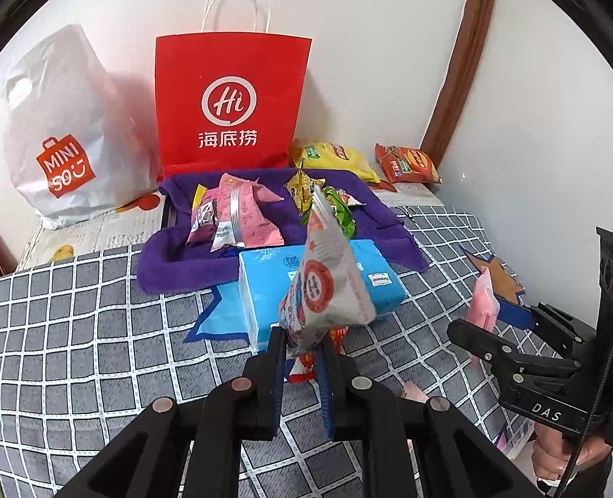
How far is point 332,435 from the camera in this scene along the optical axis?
6.0cm

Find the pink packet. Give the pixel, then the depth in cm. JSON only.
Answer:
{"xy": [485, 305], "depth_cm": 14.5}

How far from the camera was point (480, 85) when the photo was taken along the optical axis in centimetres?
46.5

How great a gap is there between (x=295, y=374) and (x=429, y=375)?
0.484ft

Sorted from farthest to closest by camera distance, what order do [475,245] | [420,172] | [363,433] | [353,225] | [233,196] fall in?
1. [420,172]
2. [475,245]
3. [353,225]
4. [233,196]
5. [363,433]

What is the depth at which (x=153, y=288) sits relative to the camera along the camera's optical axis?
24.3 cm

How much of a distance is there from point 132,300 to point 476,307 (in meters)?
0.327

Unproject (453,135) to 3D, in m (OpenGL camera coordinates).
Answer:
(0.425, 0.335, -0.603)

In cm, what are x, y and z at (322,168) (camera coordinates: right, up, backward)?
(3.1, 15.3, -47.4)

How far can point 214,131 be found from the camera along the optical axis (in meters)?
0.359

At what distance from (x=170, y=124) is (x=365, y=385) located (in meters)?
0.410

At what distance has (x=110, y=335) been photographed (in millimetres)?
198

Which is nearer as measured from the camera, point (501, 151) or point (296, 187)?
point (296, 187)

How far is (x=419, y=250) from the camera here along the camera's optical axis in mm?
353

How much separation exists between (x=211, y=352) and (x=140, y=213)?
0.873ft

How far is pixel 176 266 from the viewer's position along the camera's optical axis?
0.785 ft

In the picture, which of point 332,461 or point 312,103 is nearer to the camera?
point 332,461

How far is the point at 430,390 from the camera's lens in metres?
0.217
